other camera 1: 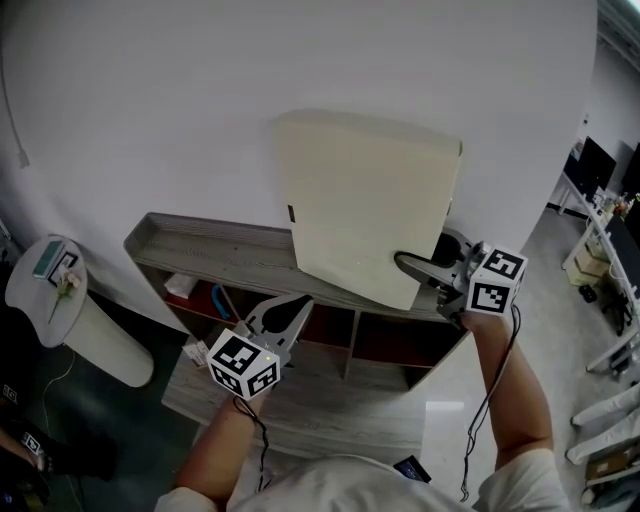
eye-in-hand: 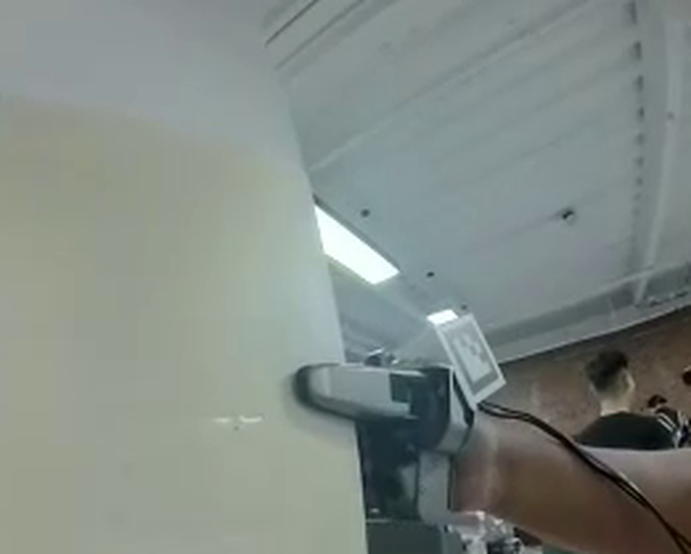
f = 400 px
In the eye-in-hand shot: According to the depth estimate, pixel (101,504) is 0.5 ft from the camera.
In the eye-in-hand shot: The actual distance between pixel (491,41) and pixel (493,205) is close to 4.2 ft.
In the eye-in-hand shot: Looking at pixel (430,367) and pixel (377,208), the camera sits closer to pixel (430,367).
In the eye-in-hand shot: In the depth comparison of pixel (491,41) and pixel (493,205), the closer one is pixel (491,41).
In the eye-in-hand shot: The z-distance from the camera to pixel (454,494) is 1.0 ft.
